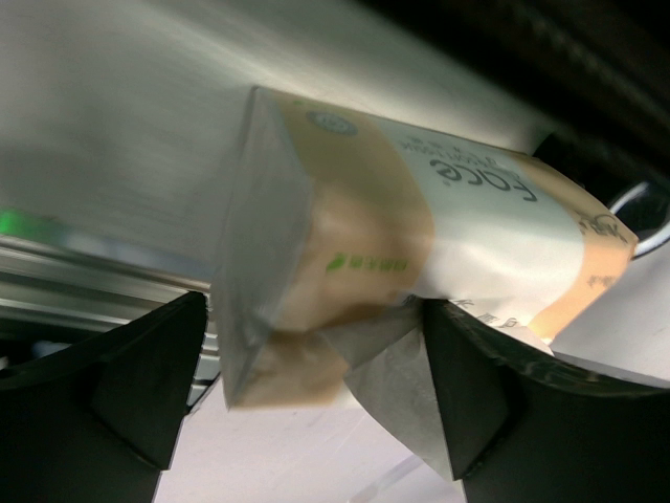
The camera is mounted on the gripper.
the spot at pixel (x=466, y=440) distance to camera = 10 cm
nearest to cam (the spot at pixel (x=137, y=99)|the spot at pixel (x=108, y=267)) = The spot at pixel (x=137, y=99)
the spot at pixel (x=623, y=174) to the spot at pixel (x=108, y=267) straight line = 22 cm
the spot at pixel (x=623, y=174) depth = 17 cm
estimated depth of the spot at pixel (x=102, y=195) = 15 cm
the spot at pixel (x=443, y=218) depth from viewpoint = 11 cm
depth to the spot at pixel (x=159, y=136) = 14 cm
